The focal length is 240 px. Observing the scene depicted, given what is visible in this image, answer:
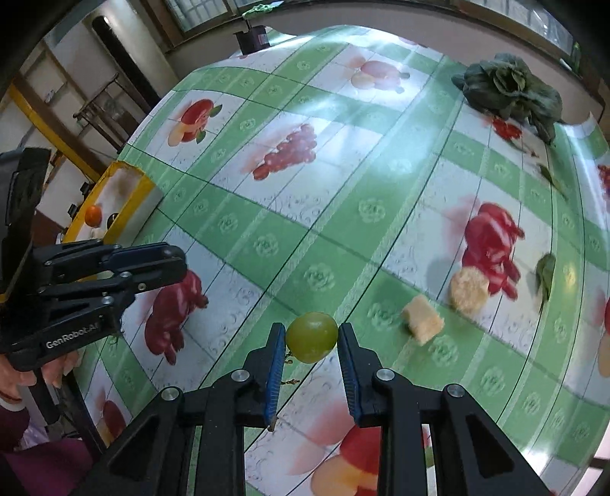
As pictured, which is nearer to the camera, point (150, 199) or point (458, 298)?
point (458, 298)

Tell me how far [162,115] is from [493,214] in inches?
19.65

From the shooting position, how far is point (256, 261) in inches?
7.27

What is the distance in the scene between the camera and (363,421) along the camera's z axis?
0.064 m

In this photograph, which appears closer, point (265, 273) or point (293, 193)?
point (265, 273)

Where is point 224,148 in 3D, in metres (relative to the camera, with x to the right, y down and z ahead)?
(-0.104, -0.155, 0.255)

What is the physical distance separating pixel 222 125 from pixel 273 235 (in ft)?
0.683

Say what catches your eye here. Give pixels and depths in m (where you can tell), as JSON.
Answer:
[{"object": "leafy green vegetable", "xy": [509, 93]}, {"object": "green grape", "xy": [312, 337], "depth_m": 0.112}]

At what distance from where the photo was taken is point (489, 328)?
0.127m

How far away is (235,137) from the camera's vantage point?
0.846 feet

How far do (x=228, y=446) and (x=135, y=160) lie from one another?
0.440 metres

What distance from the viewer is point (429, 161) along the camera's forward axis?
0.605 feet

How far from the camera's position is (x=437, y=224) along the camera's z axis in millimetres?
163

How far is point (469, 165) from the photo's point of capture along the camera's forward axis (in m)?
0.174

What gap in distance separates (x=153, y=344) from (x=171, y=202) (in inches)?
6.57

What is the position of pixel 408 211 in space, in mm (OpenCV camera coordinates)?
(81, -48, 172)

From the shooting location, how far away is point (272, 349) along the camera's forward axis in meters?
0.097

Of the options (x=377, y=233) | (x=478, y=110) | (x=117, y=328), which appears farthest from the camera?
(x=478, y=110)
